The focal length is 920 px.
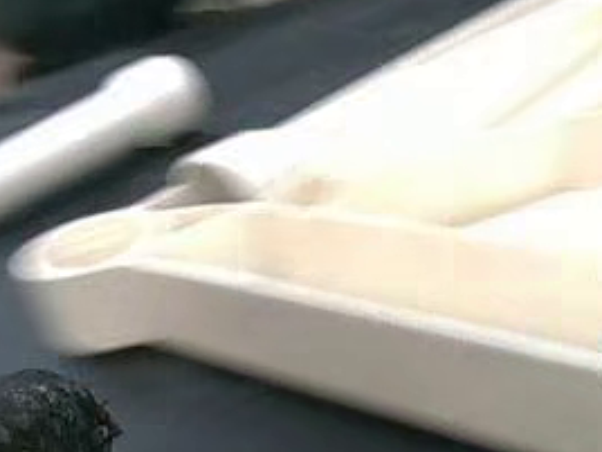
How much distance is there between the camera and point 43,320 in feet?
1.244

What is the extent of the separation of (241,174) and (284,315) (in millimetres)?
95

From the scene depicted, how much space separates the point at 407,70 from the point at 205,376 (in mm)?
213

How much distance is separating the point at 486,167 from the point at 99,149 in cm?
25.0

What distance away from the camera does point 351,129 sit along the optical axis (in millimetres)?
400

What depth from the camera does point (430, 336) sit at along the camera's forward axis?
0.789 ft

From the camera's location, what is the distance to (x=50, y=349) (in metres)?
0.354

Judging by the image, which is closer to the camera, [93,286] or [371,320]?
[371,320]

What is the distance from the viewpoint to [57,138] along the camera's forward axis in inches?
20.39

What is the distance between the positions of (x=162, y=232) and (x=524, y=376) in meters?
0.172

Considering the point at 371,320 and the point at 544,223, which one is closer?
the point at 371,320

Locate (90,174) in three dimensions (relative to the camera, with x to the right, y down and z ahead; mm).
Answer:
(-121, -29, 538)

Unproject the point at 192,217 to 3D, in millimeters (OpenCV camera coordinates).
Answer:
(-42, -3, 356)

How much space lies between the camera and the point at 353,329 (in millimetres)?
261

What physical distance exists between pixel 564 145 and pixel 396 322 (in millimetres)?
164

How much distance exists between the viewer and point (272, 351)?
0.952 feet

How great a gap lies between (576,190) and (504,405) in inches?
6.34

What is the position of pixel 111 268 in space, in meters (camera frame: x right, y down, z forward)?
(-0.068, 0.016, 0.333)

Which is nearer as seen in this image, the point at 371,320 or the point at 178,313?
the point at 371,320

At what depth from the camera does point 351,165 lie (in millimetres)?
372

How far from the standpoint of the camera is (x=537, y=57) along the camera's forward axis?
48.7 cm
